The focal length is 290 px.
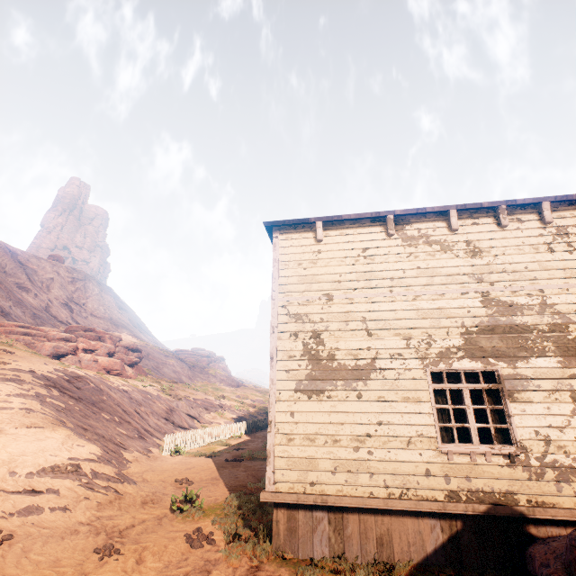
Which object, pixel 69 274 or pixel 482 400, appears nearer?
pixel 482 400

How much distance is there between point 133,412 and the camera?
18.1 metres

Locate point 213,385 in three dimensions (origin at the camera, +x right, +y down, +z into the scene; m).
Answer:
(-13.80, 18.15, 53.53)

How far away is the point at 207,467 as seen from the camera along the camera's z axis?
12.3 metres

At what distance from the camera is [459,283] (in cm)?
654

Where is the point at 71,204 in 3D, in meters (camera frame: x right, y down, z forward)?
(-58.86, -22.64, 78.31)

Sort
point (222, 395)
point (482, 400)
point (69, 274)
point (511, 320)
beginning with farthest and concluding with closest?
1. point (69, 274)
2. point (222, 395)
3. point (482, 400)
4. point (511, 320)

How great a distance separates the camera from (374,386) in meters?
6.06

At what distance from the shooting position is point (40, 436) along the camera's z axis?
9.12 meters

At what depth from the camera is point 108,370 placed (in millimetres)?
26125

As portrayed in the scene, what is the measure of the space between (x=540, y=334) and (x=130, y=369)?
107ft

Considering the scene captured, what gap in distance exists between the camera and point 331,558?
17.2ft

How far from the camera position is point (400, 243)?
7.12m

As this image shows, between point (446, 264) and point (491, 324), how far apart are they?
1.59 metres

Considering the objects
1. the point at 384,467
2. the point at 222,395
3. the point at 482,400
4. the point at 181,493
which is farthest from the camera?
the point at 222,395

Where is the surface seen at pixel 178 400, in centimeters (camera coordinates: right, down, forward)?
(-1021, 1046, 2689)

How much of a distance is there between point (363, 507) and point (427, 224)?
6333 mm

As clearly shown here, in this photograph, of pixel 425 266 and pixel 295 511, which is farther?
pixel 425 266

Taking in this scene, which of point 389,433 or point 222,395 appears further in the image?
point 222,395

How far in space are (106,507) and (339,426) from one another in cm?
632

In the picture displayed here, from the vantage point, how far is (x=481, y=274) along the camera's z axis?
21.5 ft

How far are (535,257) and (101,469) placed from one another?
508 inches

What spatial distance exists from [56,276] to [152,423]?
49.4 metres
